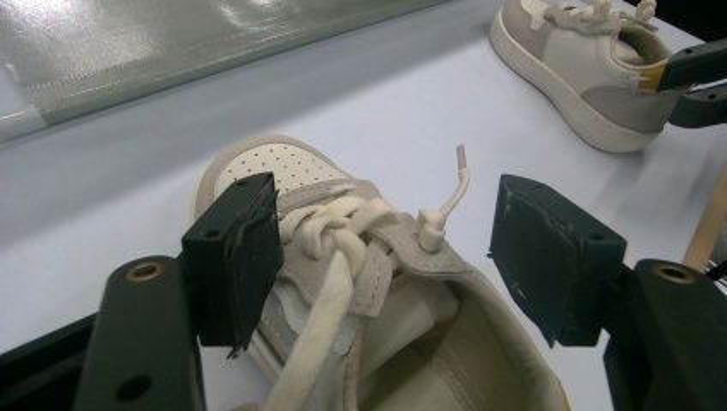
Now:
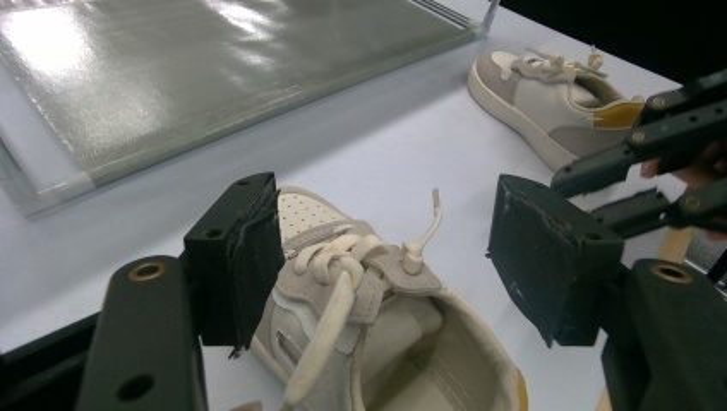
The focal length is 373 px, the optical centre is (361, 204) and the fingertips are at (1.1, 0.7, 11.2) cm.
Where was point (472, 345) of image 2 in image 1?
[494, 339]
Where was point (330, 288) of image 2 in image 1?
[321, 266]
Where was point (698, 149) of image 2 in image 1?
out of view
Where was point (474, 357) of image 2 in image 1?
[494, 352]
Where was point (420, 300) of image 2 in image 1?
[436, 284]
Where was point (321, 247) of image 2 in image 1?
[313, 210]
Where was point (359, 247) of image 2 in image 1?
[361, 213]
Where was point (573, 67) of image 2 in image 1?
[618, 17]
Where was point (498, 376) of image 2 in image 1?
[532, 384]
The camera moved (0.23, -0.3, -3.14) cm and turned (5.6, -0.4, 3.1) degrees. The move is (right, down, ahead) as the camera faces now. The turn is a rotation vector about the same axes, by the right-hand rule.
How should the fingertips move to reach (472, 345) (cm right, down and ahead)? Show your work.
Match in image 1: (494, 339)
Lens distortion: small
With the camera's turn undone = (494, 339) rotated by (-5.6, 0.4, -3.1) degrees = (511, 374)
Shift in x = 511 - 472 = 39 px
Pixels from centre = 511 - 361 = 150 px
Depth = (focal length * move right - pixels from centre * move ahead) / shift = (373 * 0.23 - 150 * (-3.14)) / 39 = (85.79 - (-471)) / 39 = 556.79 / 39 = 14.3 cm
Right of the camera = (x - centre x) * depth / focal length = (472 - 361) * 14.3 / 373 = 4.3 cm
Down from the camera = (y - centre y) * depth / focal length = (345 - 204) * 14.3 / 373 = 5.4 cm
From the fingertips = (right, down, depth) - fingertips = (4.3, 5.4, 14.3) - (1.1, 0.7, 11.2) = (3.2, 4.7, 3.1) cm
If I closed now, would that point be between the fingertips? no
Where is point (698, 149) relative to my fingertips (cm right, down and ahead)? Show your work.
Match in image 1: out of view, so can't triangulate
Depth by eye: about 18.5 cm
Right of the camera: about 16.9 cm
Down from the camera: about -2.8 cm
From the fingertips = (right, down, depth) - fingertips = (16.9, -2.8, 18.5) - (1.1, 0.7, 11.2) = (15.8, -3.5, 7.3) cm
If I closed now, would that point be between the fingertips? no
